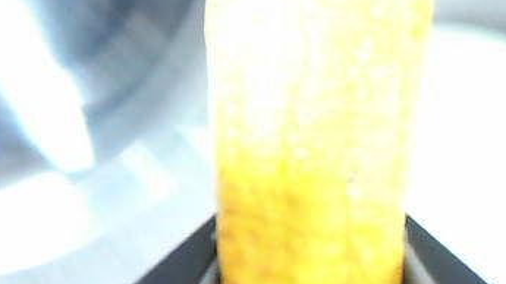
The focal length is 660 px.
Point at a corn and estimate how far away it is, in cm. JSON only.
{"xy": [314, 174], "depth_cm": 9.6}
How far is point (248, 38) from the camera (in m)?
0.10
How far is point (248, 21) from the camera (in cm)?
9.7
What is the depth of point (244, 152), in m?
0.10
